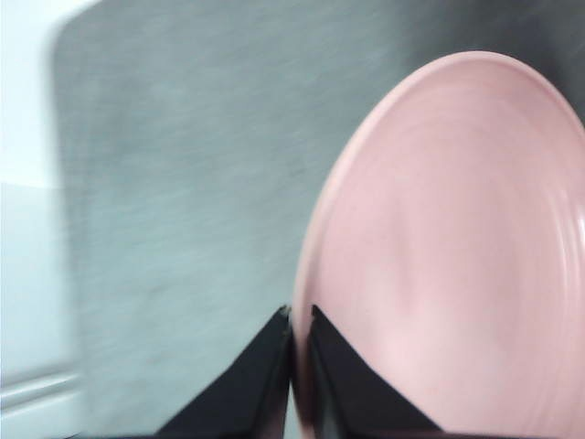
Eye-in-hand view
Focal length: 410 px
the point at x=503, y=361 depth (from camera) (inches) = 8
the point at x=228, y=41 or the point at x=554, y=346 farther away = point at x=228, y=41
closer one (the point at x=115, y=257, the point at x=551, y=217) = point at x=551, y=217
closer: the point at x=335, y=173 or the point at x=512, y=233 = point at x=335, y=173
estimated 3D distance, the point at x=512, y=233 to the point at x=551, y=217 (inches) = 1
dist the point at x=228, y=41 to the point at x=335, y=173 (inches) = 15
